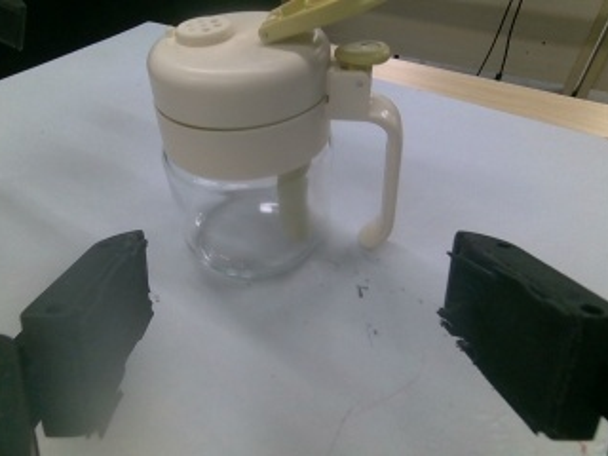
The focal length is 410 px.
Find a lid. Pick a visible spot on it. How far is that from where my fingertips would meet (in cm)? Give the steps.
Where the fingertips would meet: at (292, 251), depth ≈ 11.2 cm
Lid: at (234, 82), depth ≈ 14.8 cm
Ahead = object depth - fingertip depth = 14.8 - 11.2 = 3.6 cm
Right of the fingertips ≈ -1.8 cm
Down from the fingertips ≈ -5.8 cm
Distance = √(ahead² + right² + down²) = √(3.6² + (-1.8)² + (-5.8)²) = 7.1 cm
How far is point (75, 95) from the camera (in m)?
0.417
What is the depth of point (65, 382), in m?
0.067
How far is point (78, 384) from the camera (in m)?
0.068
